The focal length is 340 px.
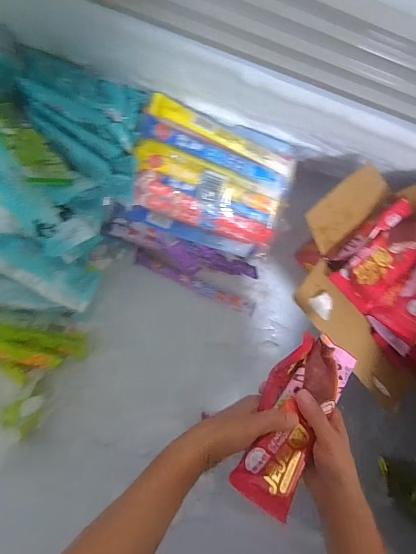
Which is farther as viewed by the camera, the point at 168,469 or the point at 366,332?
the point at 366,332

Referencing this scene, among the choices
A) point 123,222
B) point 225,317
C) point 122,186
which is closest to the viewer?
point 122,186

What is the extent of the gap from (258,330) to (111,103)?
533 millimetres

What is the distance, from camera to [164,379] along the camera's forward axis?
0.766 m

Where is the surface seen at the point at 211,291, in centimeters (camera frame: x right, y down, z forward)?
(1.2, 2.7, 75.0)

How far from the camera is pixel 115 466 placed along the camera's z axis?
0.736 m

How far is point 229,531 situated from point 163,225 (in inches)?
20.28

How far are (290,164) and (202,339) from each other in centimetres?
41.2

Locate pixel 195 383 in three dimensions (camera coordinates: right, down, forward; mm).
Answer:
(-21, 215, 762)

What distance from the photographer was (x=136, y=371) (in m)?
0.763

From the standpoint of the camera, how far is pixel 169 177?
1.858 ft

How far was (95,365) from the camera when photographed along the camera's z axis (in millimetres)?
747

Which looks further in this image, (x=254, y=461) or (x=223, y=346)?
(x=223, y=346)

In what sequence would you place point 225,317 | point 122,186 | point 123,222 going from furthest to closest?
point 225,317, point 123,222, point 122,186

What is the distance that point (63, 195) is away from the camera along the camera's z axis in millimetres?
520

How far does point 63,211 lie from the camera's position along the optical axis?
53.3 cm

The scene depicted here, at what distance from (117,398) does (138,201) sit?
0.410m

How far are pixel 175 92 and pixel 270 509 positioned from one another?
57.3 cm

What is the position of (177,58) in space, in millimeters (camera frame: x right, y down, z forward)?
(-42, -298, 436)

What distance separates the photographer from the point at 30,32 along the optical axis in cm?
49.0

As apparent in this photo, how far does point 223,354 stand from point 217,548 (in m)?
0.300

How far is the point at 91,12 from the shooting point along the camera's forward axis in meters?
0.399

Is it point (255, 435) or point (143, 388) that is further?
point (143, 388)
